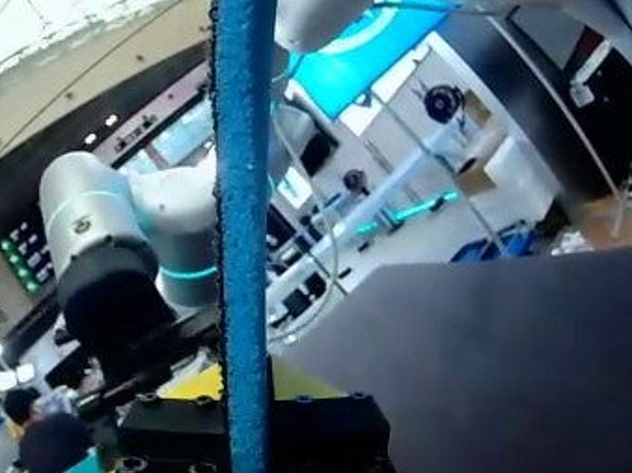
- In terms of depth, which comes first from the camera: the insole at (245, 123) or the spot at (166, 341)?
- The insole at (245, 123).
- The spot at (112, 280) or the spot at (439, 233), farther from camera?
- The spot at (439, 233).
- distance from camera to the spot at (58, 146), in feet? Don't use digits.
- Sixteen feet.
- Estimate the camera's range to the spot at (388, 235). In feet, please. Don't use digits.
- Seventeen feet.
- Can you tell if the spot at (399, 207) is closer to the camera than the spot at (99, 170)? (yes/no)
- No.
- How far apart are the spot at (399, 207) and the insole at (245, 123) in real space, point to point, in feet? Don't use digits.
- Seventeen feet.
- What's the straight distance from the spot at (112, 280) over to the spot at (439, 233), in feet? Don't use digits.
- Twelve feet.
